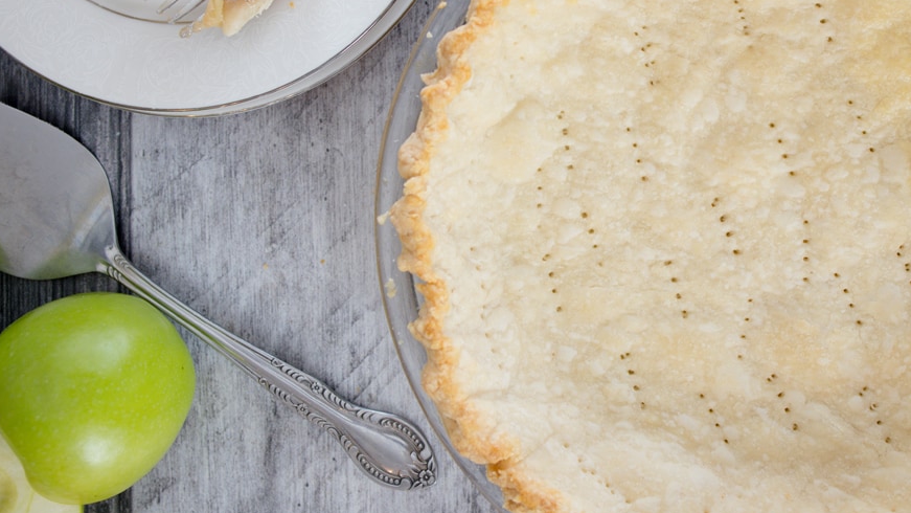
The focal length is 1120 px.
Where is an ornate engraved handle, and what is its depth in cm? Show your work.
Pixel: (303, 393)
Edge pixels: (106, 259), (434, 481)
Size in the image = sqrt((434 - 106)^2 + (481 - 259)^2) = 396 px
Actual size: about 13.3 cm
Depth = focal length * actual size / size in the image = 1120 * 13.3 / 396 = 37.6 cm
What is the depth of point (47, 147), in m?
0.380
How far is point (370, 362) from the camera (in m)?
0.384
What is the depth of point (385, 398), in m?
0.384
